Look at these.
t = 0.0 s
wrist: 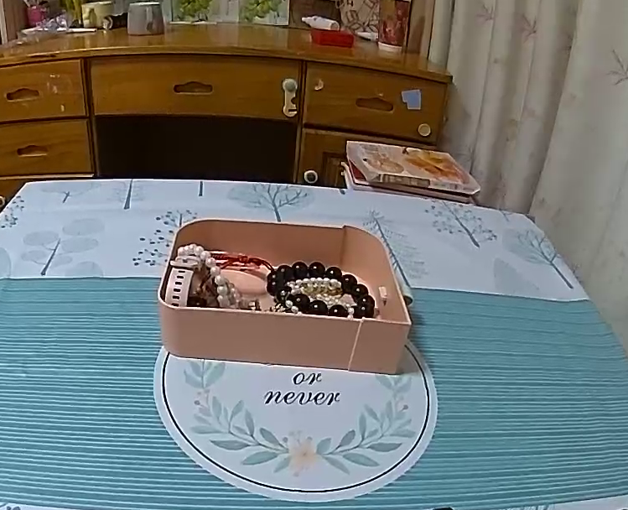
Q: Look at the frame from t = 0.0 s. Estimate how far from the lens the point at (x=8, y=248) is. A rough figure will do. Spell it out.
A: forty-six centimetres
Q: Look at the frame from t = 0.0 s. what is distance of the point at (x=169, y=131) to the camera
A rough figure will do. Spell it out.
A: one hundred forty-six centimetres
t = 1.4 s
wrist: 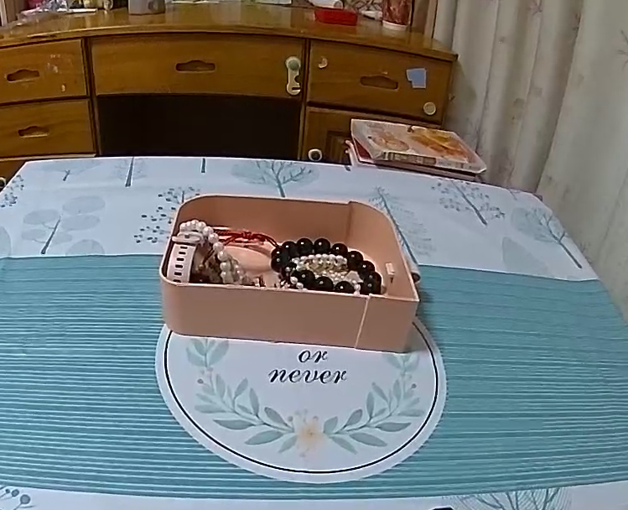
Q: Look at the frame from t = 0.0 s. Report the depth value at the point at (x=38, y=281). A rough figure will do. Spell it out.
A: forty-two centimetres
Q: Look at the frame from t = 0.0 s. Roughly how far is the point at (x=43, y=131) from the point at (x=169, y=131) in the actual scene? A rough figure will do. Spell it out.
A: thirty-nine centimetres
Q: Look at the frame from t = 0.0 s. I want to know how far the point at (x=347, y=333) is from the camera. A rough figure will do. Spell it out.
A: thirty-six centimetres
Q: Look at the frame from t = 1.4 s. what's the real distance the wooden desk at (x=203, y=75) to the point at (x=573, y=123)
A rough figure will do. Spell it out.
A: eighty centimetres
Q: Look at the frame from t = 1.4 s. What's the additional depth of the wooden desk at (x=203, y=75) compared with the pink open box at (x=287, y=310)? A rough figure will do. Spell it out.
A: seventy-nine centimetres
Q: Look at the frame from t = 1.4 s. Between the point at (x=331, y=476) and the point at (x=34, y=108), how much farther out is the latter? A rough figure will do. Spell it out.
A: eighty-five centimetres
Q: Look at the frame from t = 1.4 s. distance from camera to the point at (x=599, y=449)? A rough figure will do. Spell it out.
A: thirty-two centimetres
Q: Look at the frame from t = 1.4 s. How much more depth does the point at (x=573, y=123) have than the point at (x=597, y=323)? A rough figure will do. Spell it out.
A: twenty-eight centimetres
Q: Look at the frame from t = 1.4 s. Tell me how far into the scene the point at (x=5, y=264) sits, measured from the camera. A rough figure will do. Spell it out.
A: forty centimetres
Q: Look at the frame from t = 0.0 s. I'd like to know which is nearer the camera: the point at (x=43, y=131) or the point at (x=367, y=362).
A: the point at (x=367, y=362)
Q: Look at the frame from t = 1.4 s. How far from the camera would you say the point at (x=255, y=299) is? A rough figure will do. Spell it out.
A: thirty-four centimetres
